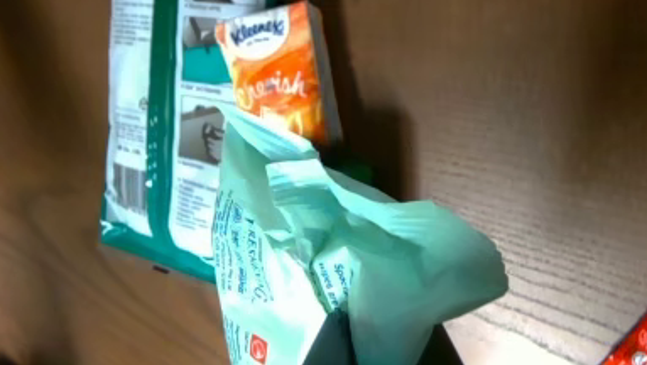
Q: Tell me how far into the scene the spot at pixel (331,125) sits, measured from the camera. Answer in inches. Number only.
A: 11.3
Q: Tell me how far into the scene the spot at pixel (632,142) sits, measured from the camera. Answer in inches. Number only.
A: 8.8
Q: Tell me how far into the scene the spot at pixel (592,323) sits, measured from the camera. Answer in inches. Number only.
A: 9.7
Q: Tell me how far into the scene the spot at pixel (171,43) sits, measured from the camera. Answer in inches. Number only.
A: 13.4
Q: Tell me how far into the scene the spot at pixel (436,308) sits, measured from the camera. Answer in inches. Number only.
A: 3.4
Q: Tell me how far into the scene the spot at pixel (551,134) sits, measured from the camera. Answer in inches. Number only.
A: 9.5
